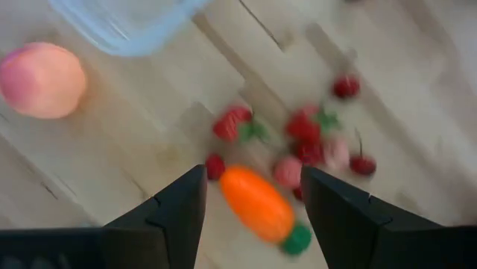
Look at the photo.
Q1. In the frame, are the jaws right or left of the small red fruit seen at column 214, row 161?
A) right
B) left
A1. A)

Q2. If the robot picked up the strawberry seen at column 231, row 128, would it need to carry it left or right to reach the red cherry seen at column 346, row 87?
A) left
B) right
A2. B)

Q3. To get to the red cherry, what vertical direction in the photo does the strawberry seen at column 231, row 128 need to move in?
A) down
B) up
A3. B)

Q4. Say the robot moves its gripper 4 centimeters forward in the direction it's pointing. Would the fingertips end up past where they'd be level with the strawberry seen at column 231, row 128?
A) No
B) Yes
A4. A)

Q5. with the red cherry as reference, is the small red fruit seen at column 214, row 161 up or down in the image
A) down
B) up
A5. A)

